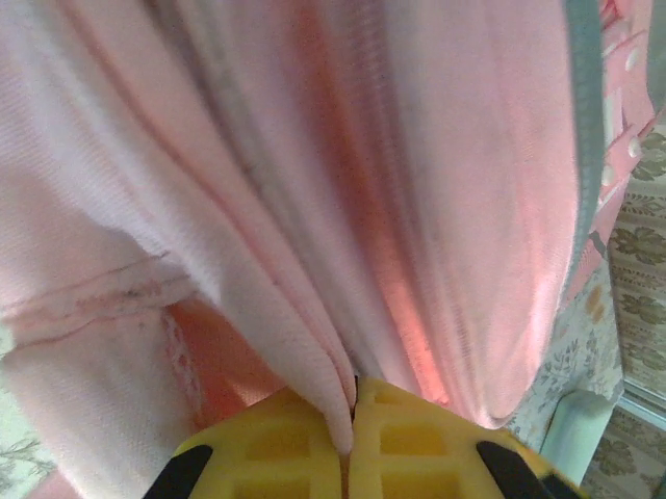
(1) Range to point (646, 422)? Report lengths in cm. Digits only.
Solution: 73.4
(2) What's the length of the vector from point (630, 236) to point (557, 362)? Report lengths in cm. Digits only.
Solution: 17.8
(3) Is point (557, 362) less than 100 centimeters from the camera? (yes/no)
Solution: yes
(4) distance from camera to point (602, 332)? Report lengths in cm. Digits only.
Solution: 55.8
(5) Depth reading at point (559, 398)? Report lengths in cm. Digits only.
Solution: 54.1
(6) How distant is point (646, 422) from point (177, 460)? Report lengths in cm. Digits only.
Solution: 94.0
